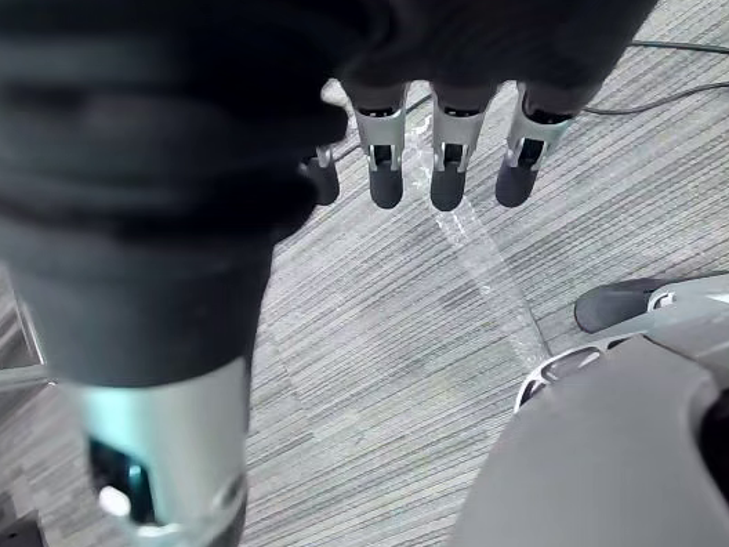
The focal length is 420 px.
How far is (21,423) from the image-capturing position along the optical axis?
108.4 centimetres

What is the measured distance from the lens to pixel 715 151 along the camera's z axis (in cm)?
47.2

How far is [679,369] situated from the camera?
0.390 ft

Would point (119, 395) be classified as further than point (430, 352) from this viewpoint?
No

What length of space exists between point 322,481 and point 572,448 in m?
0.668

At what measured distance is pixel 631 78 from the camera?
20.31 inches

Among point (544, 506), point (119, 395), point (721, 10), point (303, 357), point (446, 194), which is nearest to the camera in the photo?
point (119, 395)

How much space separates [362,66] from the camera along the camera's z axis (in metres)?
0.078

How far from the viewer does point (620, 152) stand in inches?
20.26

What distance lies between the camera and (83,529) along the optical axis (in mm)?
963

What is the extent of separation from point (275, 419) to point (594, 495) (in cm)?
71.1

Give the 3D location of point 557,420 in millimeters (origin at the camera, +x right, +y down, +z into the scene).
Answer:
(60, 46, 126)

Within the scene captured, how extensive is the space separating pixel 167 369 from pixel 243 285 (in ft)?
0.053

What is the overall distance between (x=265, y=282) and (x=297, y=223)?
0.011m

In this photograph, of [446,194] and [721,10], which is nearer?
[446,194]

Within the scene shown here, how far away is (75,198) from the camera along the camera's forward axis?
1.96 inches

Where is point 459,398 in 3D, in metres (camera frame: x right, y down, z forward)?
(0.136, 0.179, 0.590)

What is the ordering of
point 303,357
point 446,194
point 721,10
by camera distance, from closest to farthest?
point 446,194 → point 721,10 → point 303,357

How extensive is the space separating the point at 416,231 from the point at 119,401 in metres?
0.579

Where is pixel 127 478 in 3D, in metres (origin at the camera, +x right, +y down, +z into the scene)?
(-0.036, 0.032, 0.065)

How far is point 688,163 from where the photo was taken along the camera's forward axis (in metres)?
0.484

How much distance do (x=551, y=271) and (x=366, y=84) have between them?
50.6 centimetres

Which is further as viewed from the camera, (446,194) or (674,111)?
(674,111)
